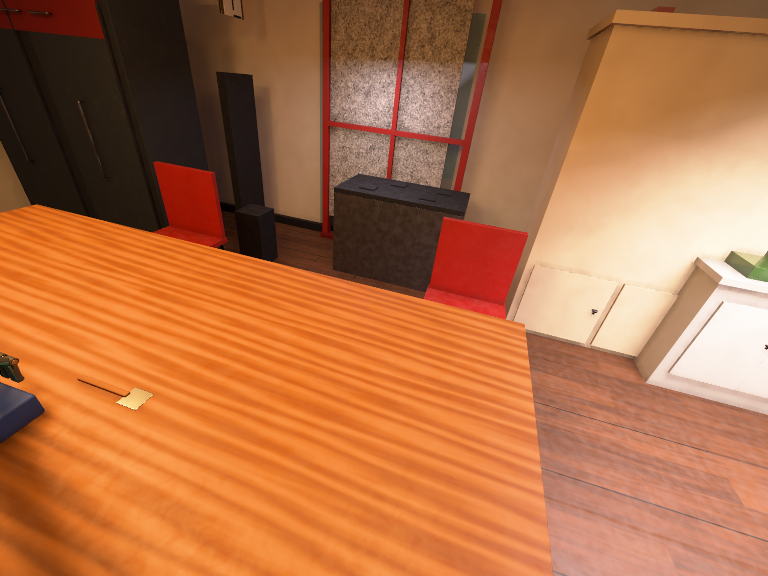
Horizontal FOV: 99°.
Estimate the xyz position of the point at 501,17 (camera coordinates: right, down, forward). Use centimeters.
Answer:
(88.3, -203.3, 247.4)

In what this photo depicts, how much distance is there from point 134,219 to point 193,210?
850 mm

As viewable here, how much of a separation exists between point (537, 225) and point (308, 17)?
8.594 feet

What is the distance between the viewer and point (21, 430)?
2.154 feet

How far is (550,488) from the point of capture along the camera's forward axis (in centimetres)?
152.0

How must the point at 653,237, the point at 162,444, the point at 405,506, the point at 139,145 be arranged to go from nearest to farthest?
the point at 405,506 < the point at 162,444 < the point at 653,237 < the point at 139,145

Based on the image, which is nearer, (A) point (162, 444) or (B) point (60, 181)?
(A) point (162, 444)

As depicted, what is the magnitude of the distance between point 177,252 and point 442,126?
2.337m

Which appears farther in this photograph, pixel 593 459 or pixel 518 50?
pixel 518 50

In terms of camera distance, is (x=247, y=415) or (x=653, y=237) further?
(x=653, y=237)

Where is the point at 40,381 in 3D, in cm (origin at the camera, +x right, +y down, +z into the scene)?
(-78.8, 21.5, 75.6)

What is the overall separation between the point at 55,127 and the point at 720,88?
416.3 centimetres

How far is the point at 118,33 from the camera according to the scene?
1.993m

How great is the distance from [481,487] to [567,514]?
45.28 inches

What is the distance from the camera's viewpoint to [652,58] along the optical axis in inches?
62.83

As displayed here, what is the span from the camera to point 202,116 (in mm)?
3568

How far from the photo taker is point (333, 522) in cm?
57.5

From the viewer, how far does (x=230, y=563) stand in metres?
0.514

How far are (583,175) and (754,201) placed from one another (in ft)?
2.775

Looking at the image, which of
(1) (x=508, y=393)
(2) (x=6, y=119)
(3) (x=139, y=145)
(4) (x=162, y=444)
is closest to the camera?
(4) (x=162, y=444)

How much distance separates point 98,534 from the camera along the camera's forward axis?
52.8 cm

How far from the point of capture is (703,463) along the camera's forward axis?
170.9 centimetres

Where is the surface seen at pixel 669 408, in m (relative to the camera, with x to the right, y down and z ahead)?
(1.740, 0.734, 2.007)
